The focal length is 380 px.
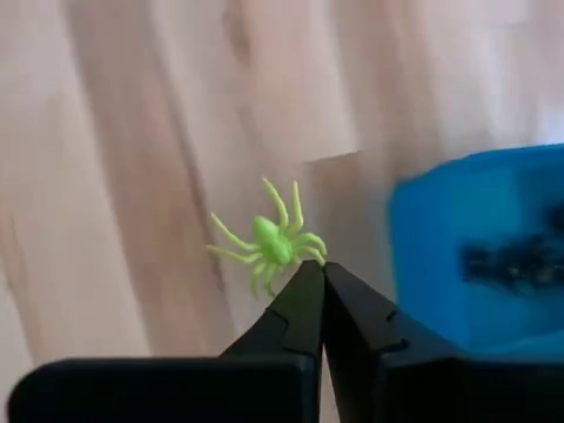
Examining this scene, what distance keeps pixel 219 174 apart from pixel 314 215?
0.055m

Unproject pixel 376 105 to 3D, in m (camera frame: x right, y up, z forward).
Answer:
(0.053, 0.059, 0.210)

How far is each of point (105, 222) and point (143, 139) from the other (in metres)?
0.045

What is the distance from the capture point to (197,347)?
0.640 feet

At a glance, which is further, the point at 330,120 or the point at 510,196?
the point at 510,196

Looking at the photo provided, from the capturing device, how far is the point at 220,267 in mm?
196

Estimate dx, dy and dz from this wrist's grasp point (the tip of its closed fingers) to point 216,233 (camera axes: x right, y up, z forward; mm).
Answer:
(-46, 7, 87)

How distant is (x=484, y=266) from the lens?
223 millimetres

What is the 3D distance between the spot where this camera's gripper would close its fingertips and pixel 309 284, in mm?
23

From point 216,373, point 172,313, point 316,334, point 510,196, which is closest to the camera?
point 216,373

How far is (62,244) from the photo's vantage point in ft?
0.598

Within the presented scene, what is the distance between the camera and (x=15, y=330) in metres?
0.179

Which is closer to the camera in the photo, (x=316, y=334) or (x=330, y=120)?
(x=316, y=334)

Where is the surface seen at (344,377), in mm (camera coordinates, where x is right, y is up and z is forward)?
(13, -35, 79)

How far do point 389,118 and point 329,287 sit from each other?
0.496 feet

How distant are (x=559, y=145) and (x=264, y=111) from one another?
0.585ft

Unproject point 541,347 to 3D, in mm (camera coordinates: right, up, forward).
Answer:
(154, -81, 221)

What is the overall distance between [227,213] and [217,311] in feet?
0.167

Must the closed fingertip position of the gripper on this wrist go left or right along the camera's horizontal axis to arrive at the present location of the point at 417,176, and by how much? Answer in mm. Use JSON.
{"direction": "right", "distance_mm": 65}

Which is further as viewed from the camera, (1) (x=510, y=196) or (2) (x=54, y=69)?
(1) (x=510, y=196)

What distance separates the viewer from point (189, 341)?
194mm

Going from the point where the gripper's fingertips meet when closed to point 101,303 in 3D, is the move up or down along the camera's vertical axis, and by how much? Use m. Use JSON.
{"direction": "down", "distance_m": 0.027}

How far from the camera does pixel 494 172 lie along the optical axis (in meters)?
0.223

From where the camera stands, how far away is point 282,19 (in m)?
0.199

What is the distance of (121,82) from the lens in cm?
18.6

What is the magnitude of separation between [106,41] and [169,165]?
6.6 cm

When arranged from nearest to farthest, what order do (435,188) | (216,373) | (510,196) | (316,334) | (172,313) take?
(216,373) < (316,334) < (435,188) < (172,313) < (510,196)
